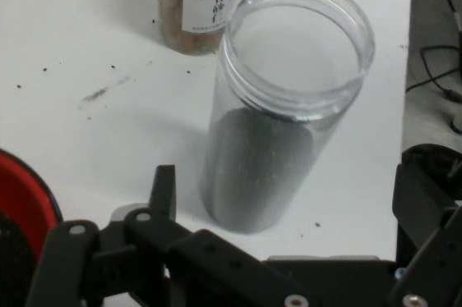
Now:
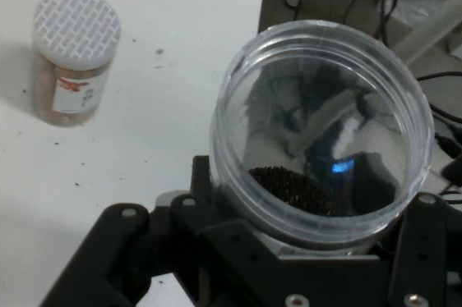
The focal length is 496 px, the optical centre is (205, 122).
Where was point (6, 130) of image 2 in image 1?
[136, 60]
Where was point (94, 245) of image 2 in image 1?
on the gripper
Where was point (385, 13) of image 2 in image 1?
out of view
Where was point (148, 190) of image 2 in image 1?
hidden
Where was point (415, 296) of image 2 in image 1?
on the gripper
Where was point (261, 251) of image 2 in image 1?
on the gripper
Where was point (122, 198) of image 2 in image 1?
hidden
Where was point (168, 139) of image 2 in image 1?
[312, 64]
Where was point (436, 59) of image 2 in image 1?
out of view
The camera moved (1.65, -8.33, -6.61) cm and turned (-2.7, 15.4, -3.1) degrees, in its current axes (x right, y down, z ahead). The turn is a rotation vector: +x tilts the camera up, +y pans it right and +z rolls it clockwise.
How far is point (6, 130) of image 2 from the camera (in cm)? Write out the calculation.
Match in image 1: (136, 60)
Lens distortion: small
With the camera's turn undone = (136, 60) rotated by (2.7, -15.4, 3.1) degrees = (-5, 22)
Parallax in y = 22 - 130 = -108 px
Pixels from centre = 22 - 122 = -100 px
Depth = (focal length * move down - pixels from centre * move ahead) / parallax = (496 * (-8.33) - (-100) * (-6.61)) / (-108) = (-4131.68 - 661) / (-108) = -4792.68 / (-108) = 44.4 cm
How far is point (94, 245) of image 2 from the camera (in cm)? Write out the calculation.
Match in image 1: it moves with the camera, so can't triangulate
Estimated depth: about 12.4 cm
